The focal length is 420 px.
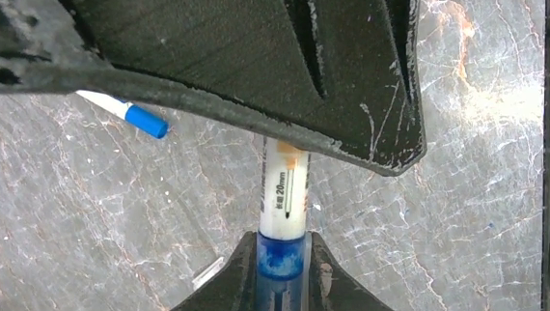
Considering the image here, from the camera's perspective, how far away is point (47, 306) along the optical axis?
0.454 m

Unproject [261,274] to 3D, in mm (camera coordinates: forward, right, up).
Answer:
(100, -3, -29)

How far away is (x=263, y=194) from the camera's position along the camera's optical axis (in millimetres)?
96

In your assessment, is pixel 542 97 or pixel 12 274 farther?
pixel 12 274

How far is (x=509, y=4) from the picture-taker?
253 millimetres

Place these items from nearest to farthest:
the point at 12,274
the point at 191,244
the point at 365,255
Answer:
the point at 365,255
the point at 191,244
the point at 12,274

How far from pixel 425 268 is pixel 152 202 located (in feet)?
0.779

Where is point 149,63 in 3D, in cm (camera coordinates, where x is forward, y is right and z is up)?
(6.1, -1.8, 1.3)

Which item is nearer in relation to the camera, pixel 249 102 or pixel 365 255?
pixel 249 102

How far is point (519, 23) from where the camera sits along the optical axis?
25.5cm

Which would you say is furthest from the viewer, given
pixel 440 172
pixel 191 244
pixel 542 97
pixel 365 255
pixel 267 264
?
pixel 191 244

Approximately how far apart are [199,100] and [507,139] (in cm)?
27.1

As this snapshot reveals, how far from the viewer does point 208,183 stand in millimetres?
349

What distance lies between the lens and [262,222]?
99 millimetres

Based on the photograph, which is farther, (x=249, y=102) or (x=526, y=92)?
(x=526, y=92)

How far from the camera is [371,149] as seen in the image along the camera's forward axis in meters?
0.093

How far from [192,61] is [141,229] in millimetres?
347

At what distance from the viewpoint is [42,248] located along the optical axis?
42.7 centimetres

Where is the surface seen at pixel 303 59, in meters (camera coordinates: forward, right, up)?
(0.078, 0.005, 0.017)

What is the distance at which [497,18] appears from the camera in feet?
0.843

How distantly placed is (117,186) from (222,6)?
340 mm

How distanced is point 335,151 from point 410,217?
0.246 metres

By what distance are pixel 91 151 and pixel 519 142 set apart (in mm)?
339
